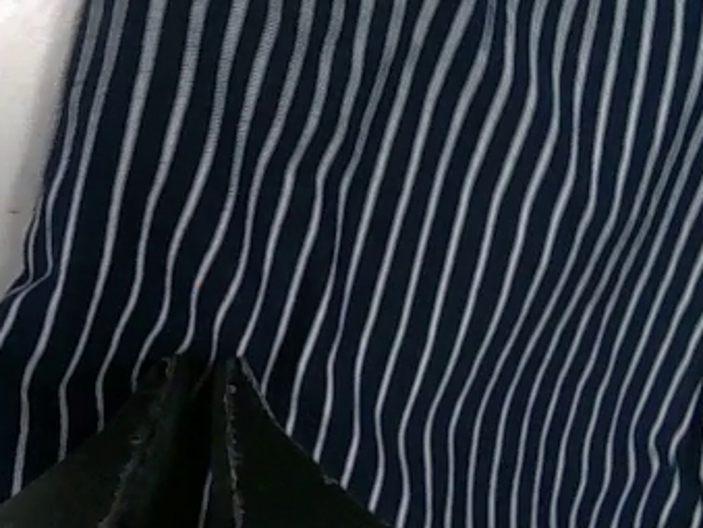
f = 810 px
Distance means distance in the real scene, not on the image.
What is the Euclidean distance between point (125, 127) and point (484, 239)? Best guess: 0.076 m.
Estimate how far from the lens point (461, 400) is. About 0.176 m.
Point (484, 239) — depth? It's about 0.169 m away.
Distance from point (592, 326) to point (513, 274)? Best guess: 0.027 m.
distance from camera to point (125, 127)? Roughly 0.134 m from the viewpoint.
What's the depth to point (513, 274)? That's 0.174 m.
